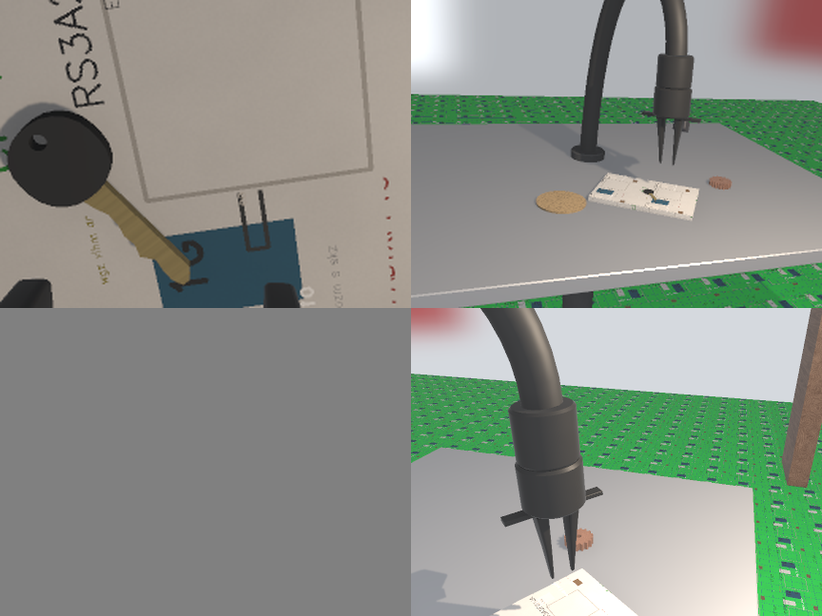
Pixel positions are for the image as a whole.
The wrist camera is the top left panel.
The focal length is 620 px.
**Gripper-to-book alignment offset, please.**
Right 0.003 m, up 0.009 m

**Please estimate how far the book lies ahead of the gripper tips along its pointing axis.
(A) 0.068 m
(B) 0.024 m
(C) 0.040 m**
(A) 0.068 m

